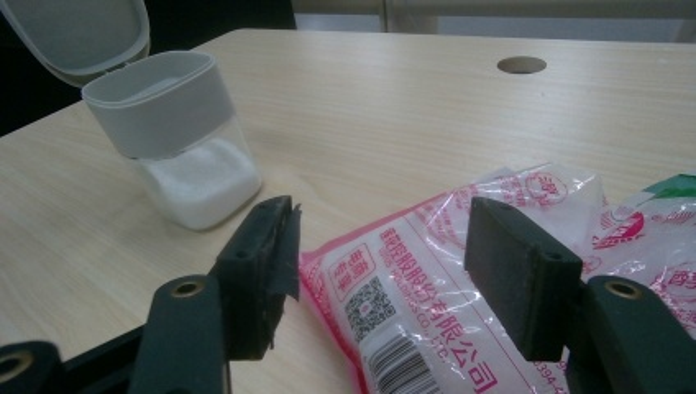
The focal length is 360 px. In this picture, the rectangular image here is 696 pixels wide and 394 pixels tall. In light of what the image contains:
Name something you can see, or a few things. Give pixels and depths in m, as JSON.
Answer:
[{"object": "jar", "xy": [184, 140], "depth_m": 0.217}]

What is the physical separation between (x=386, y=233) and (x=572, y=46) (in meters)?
0.380

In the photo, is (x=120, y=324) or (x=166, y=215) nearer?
(x=120, y=324)

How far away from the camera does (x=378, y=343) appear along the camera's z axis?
0.423 feet

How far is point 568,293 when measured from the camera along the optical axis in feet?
0.220

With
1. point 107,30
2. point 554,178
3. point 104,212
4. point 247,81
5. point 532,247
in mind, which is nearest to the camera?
point 532,247

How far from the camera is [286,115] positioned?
0.386 metres

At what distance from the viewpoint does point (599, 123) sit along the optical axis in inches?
11.27

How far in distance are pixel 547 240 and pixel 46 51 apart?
28.8 cm

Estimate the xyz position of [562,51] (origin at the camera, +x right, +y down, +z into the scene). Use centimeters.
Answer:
(24.1, -16.4, 39.5)

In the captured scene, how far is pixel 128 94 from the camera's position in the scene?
24.6 cm

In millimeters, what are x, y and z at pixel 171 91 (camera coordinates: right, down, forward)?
(-99, -61, 200)

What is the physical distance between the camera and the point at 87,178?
35.5cm

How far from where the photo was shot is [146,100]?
0.641 feet

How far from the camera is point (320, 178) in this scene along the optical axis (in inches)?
11.48

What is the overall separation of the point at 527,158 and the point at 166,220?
28.5cm

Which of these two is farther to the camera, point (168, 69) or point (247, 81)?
point (247, 81)

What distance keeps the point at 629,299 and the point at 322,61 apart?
482mm
